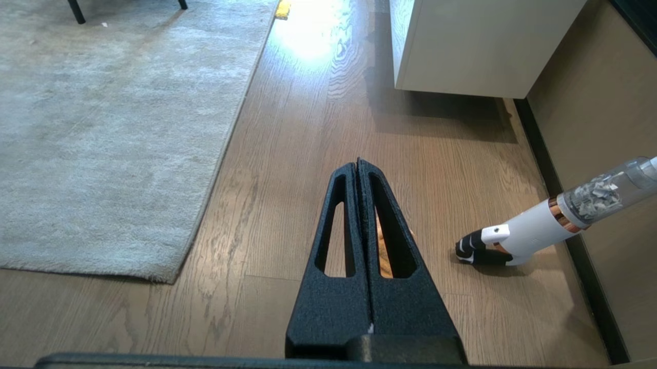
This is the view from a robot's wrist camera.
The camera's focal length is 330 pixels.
<question>Estimate the distance between the camera and point (x=93, y=155). A rough figure will do.</question>
<answer>about 0.91 m</answer>
<question>the depth at point (x=179, y=151)? A rough figure will do.</question>
<answer>about 0.93 m</answer>
<question>Give the depth of point (x=120, y=66) relative to the camera. A rough figure will do.</question>
<answer>about 1.14 m</answer>
<question>Estimate the real-world distance between point (x=351, y=51) and point (x=288, y=190). A rough figure will do.</question>
<answer>about 0.68 m</answer>
<question>What's the distance from my viewpoint to point (x=218, y=312)? A rough figure will do.</question>
<answer>about 0.69 m</answer>
<question>Of point (x=351, y=51) and point (x=288, y=190), which is a longer way from the camera?</question>
<answer>point (x=351, y=51)</answer>
<question>Where along the depth axis is point (x=481, y=206), counting from the camera? A rough figure will do.</question>
<answer>about 0.87 m</answer>
<question>How far do you reckon point (x=218, y=312) is from point (x=481, y=206)? A rough figure will do.</question>
<answer>about 0.69 m</answer>
